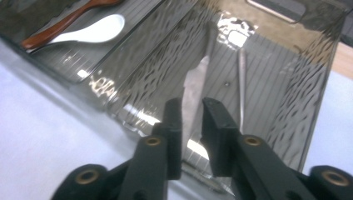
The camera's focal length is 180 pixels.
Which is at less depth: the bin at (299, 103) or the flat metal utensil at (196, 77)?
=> bin
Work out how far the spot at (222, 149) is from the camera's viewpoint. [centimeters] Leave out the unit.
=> 7.8
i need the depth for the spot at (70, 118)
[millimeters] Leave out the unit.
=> 215
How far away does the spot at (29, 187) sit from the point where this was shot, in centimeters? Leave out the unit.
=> 18.4
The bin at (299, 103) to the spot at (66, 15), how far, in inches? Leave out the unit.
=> 13.2
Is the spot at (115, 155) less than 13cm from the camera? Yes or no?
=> No.
